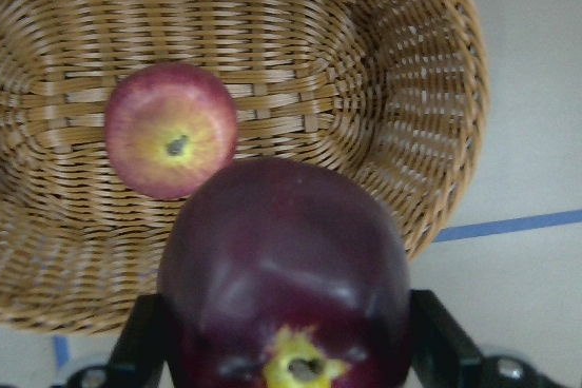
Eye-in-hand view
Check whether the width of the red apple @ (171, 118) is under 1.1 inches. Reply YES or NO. NO
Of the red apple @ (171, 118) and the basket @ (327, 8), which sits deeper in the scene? The basket lies farther out.
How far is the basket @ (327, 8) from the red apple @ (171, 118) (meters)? About 0.139 meters apart.
